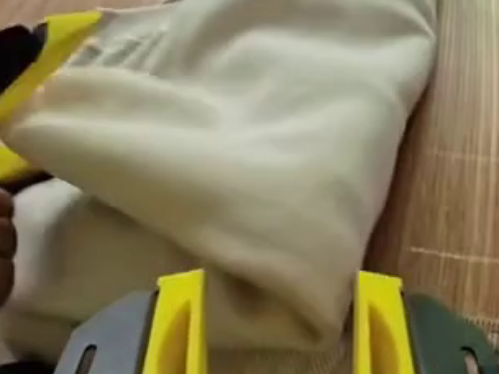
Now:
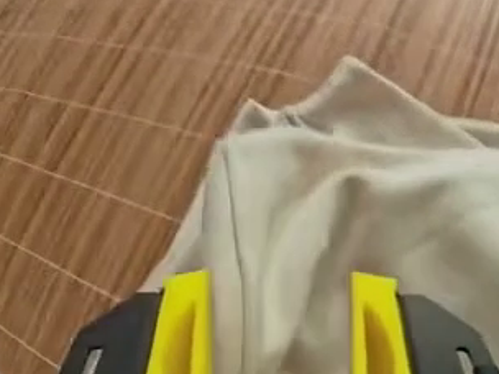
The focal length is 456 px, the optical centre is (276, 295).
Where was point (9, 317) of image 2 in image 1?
out of view
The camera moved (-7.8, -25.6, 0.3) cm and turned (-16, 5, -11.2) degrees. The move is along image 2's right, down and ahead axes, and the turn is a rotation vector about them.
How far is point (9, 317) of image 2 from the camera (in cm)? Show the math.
Same point in image 1: out of view, so can't triangulate
Depth by eye ≈ 33.0 cm
